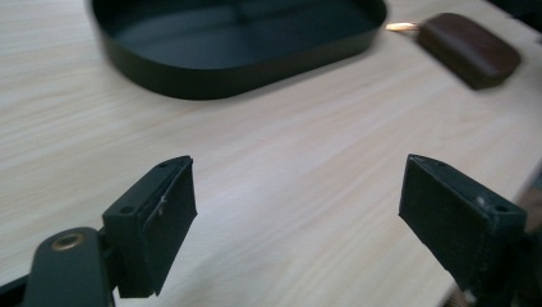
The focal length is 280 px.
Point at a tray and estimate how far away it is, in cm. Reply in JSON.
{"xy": [200, 49], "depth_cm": 24.0}
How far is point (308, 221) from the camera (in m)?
0.17
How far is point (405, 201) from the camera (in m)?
0.09
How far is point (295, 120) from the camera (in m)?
0.22
